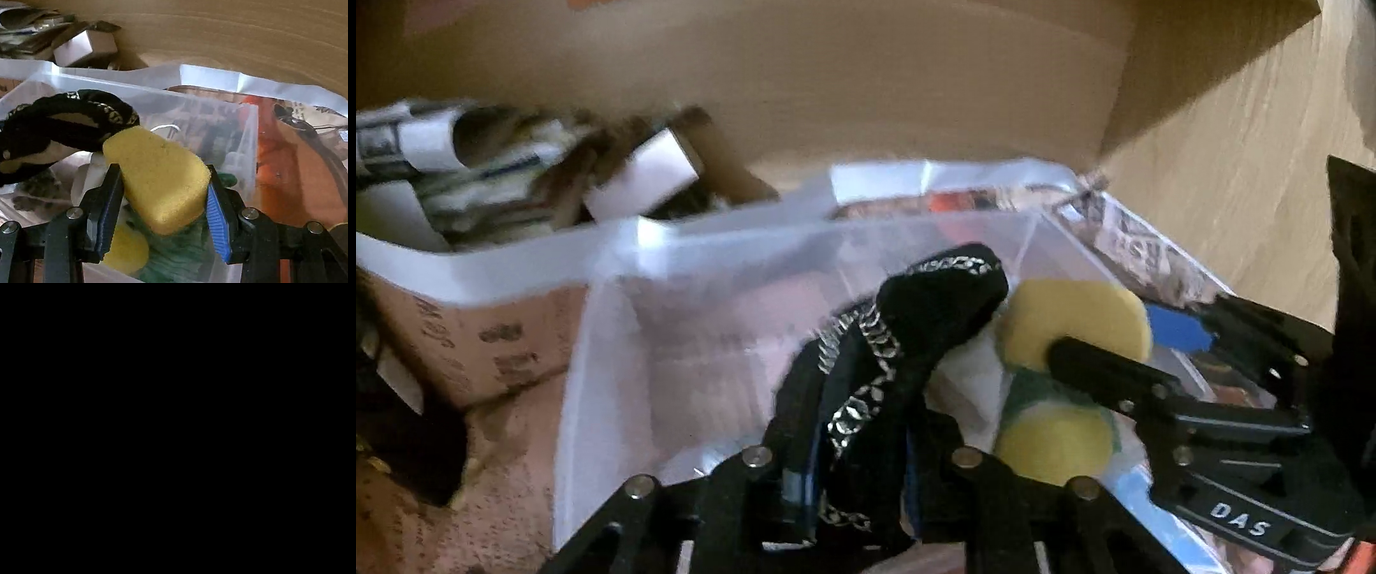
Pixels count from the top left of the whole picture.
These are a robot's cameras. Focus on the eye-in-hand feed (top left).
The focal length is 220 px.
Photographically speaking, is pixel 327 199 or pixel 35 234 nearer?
pixel 35 234

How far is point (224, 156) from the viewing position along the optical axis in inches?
9.44

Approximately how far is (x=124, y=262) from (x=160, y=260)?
26 millimetres

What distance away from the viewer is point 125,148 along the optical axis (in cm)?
12.6

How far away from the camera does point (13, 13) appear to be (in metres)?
0.222

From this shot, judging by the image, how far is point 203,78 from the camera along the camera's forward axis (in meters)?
0.321

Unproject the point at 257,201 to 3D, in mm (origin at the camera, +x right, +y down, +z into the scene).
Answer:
(81, 59, 200)

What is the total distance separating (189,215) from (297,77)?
27.3 centimetres

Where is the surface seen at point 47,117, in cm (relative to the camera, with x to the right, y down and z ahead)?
(-7.7, -1.4, 12.1)

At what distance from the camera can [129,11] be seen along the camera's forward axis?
0.283m

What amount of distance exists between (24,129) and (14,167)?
0.029 meters

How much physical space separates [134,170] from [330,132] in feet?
1.030

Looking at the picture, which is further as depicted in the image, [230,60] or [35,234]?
[230,60]

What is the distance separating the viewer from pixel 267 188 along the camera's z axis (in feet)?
0.693

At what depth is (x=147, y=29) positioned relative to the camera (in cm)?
29.7

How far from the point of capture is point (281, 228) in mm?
76

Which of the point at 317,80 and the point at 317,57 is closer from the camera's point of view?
the point at 317,57
